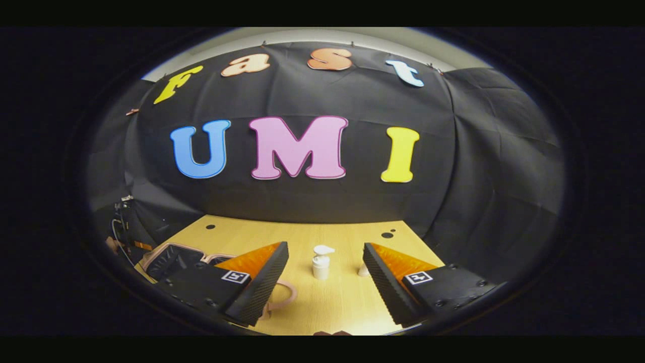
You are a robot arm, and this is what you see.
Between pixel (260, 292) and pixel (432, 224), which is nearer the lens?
That would be pixel (260, 292).

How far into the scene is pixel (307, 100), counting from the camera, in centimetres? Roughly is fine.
It's roughly 46 cm from the lens.

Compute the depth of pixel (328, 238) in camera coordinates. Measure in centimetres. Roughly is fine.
Somewhere near 62 cm.

